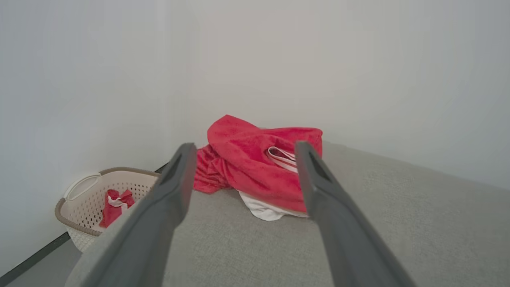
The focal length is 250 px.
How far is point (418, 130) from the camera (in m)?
0.62
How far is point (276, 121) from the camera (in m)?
0.76
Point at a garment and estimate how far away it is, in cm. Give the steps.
Location: (235, 164)
Edges: (250, 197), (264, 129)
Apparent size = sqrt((264 - 250)^2 + (197 - 129)^2) = 69 px
Physical size: about 10.0 cm
Distance = focal length * physical size / apparent size = 250 * 10.0 / 69 = 36.2 cm
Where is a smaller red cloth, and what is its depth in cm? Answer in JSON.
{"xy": [115, 199], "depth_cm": 72.3}
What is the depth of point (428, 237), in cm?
29.7
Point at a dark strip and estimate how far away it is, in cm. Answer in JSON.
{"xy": [17, 271], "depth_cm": 53.0}
